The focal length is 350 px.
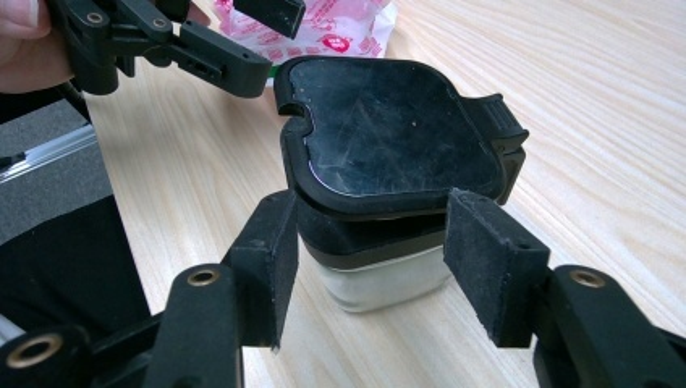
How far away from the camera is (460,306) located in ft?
0.604

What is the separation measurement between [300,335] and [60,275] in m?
0.251

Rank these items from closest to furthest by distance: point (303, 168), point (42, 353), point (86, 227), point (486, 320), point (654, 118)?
point (42, 353)
point (486, 320)
point (303, 168)
point (654, 118)
point (86, 227)

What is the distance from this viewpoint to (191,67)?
0.515ft

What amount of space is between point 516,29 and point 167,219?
0.320 metres

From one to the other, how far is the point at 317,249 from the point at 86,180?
1261mm

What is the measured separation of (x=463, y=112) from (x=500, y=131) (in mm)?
18

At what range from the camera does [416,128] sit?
140 mm

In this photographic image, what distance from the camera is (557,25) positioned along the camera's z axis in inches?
11.93

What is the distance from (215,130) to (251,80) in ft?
0.414

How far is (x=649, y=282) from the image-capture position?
7.16 inches

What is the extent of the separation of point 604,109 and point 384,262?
22.0 centimetres

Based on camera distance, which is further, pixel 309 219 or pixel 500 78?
pixel 500 78

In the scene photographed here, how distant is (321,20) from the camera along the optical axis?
0.278 metres

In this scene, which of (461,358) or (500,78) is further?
(500,78)

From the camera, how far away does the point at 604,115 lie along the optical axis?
24.4 cm

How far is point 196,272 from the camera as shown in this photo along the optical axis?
6.8cm

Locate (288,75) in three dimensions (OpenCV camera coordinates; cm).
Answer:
(-2.3, -5.2, 15.3)

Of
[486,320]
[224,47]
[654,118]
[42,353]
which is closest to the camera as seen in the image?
[42,353]

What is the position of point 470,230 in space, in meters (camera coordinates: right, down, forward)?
(0.030, 0.009, 0.084)

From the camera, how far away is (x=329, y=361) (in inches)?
6.93

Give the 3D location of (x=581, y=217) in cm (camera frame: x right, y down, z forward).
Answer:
(14.0, 1.4, 20.5)

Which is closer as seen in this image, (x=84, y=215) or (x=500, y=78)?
(x=500, y=78)
